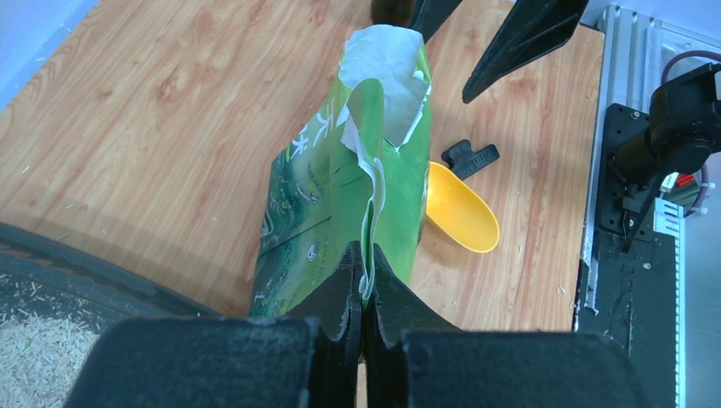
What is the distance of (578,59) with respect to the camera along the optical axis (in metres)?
0.561

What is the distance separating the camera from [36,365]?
13.33 inches

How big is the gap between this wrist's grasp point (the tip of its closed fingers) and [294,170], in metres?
0.155

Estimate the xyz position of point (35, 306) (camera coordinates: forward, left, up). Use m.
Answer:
(0.356, 0.325, -0.097)

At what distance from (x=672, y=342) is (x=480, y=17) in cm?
50.6

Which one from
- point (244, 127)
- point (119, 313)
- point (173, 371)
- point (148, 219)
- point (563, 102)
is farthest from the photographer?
point (563, 102)

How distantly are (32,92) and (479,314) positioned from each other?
59.0 cm

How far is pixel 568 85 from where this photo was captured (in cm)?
54.0

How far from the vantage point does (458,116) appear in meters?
0.499

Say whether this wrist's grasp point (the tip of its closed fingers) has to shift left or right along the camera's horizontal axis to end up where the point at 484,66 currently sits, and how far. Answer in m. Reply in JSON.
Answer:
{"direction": "right", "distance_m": 0.073}

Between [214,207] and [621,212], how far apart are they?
0.499 meters

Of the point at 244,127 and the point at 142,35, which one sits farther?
the point at 142,35

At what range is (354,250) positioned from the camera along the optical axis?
12.9 centimetres

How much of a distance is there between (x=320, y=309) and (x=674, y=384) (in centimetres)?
50.2

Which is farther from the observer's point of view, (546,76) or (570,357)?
(546,76)

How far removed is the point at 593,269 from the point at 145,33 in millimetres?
649

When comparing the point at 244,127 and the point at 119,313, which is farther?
the point at 244,127

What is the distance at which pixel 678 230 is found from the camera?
470 mm

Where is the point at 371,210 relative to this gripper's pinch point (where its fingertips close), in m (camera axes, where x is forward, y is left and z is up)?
(-0.014, -0.003, 0.016)

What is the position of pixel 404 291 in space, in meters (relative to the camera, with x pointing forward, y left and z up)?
(0.095, -0.010, -0.022)

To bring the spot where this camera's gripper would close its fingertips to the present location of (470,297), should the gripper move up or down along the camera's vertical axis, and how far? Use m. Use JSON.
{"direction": "down", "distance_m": 0.084}

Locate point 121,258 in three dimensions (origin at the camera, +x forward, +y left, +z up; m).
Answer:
(0.385, 0.260, -0.054)

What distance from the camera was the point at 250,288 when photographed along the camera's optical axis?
38.9 cm

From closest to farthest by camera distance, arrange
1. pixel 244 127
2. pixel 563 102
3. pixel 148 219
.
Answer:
1. pixel 148 219
2. pixel 244 127
3. pixel 563 102

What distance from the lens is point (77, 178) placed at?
1.342 feet

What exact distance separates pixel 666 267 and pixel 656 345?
0.099m

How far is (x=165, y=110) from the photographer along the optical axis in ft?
1.481
